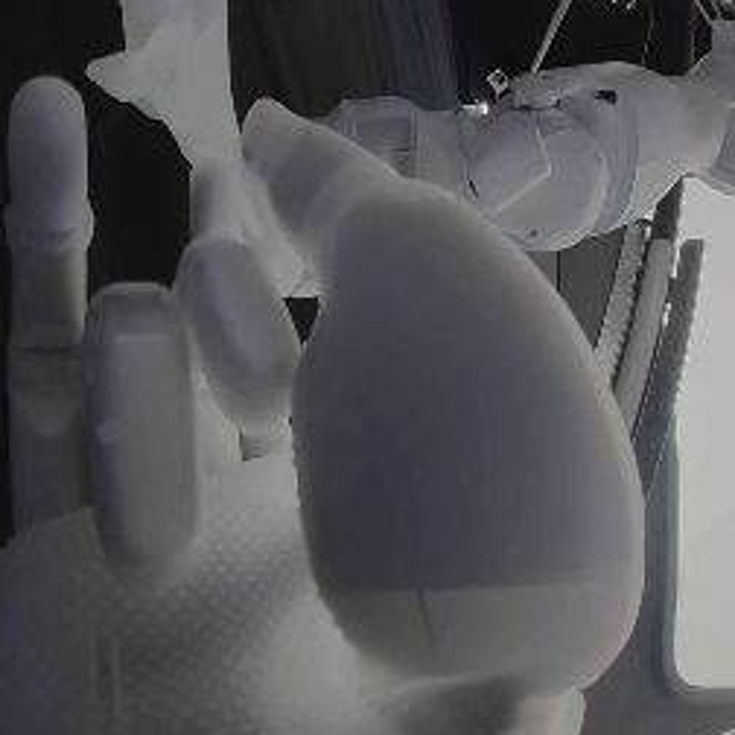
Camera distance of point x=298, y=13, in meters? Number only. 0.893
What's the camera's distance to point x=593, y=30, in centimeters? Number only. 192.3
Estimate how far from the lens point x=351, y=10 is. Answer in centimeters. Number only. 114.0
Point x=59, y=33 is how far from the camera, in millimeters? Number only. 358
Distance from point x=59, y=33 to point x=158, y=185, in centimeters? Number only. 28.6
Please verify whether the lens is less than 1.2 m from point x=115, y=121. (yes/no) yes
